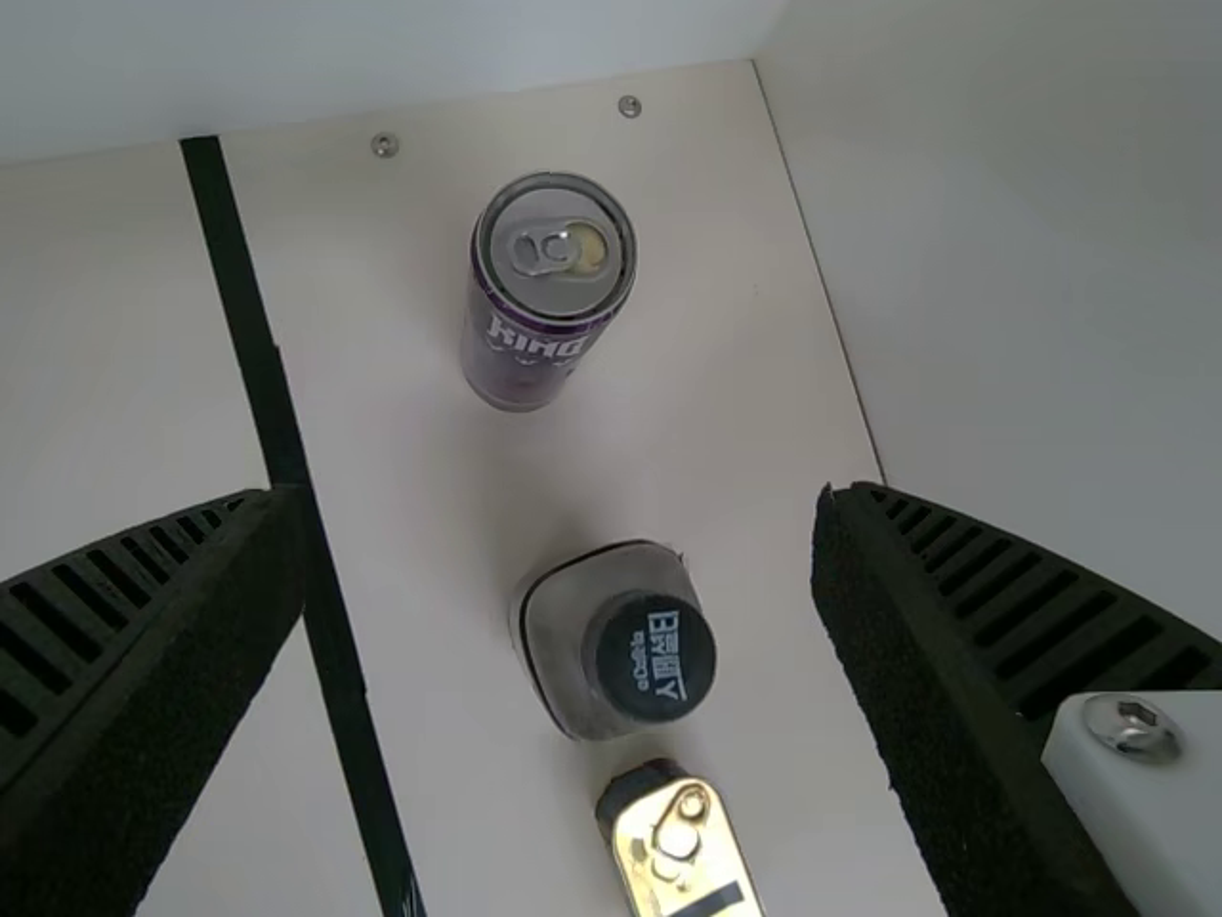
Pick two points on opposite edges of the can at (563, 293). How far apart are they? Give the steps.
Actual size ≈ 5.2 cm
Edges: (470, 286), (625, 298)
Apparent size = sqrt((625 - 470)^2 + (298 - 286)^2) = 155 px
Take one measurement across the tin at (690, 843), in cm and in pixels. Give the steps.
Actual size ≈ 5.5 cm
Edges: (619, 870), (732, 828)
Apparent size = sqrt((732 - 619)^2 + (870 - 828)^2) = 121 px
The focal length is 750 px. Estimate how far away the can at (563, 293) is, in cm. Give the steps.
Depth = focal length * actual size / apparent size = 750 * 5.2 / 155 = 25.2 cm
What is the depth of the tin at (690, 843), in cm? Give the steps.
Depth = focal length * actual size / apparent size = 750 * 5.5 / 121 = 34.1 cm
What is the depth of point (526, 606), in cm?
27.0
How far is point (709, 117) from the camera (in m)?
0.440
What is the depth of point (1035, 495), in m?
0.336
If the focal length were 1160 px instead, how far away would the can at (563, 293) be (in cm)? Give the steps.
Depth = focal length * actual size / apparent size = 1160 * 5.2 / 155 = 38.9 cm
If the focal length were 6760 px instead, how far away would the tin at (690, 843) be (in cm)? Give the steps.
Depth = focal length * actual size / apparent size = 6760 * 5.5 / 121 = 307.3 cm
